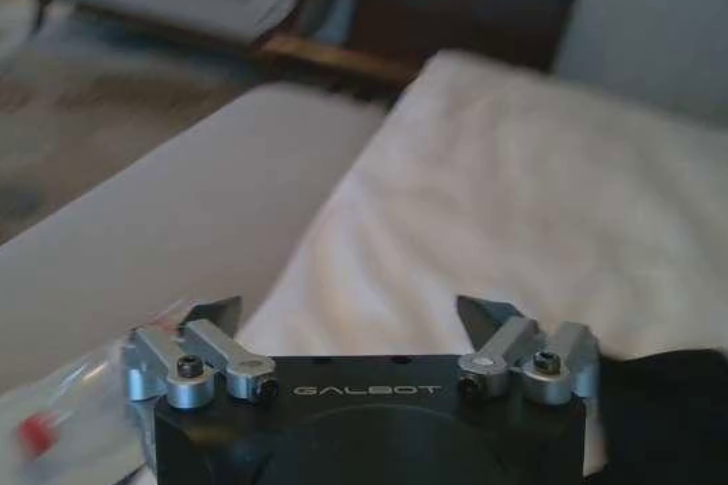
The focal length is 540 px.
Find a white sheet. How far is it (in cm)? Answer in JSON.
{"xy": [553, 199], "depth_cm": 72.1}
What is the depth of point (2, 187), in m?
1.625
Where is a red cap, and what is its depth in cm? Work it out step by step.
Position in the image: (38, 434)
Endpoints: (28, 417), (45, 451)
Size in pixels = sqrt((45 - 28)^2 + (451 - 417)^2) = 38 px
Actual size: about 3.1 cm
Depth = focal length * actual size / size in pixels = 540 * 3.1 / 38 = 44.1 cm
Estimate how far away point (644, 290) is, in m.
0.544
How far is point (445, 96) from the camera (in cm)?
114.0
